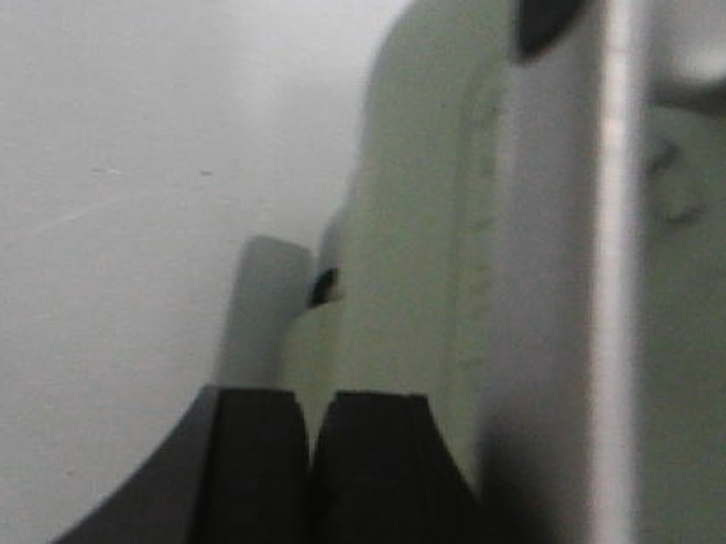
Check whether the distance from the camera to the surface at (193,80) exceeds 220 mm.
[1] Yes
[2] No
1
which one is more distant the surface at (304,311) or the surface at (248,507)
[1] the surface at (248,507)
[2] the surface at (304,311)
2
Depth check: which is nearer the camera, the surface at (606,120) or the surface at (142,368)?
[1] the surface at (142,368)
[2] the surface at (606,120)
2
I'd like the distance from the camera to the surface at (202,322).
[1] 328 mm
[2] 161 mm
1
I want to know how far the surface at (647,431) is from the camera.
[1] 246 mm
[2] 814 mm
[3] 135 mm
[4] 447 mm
3
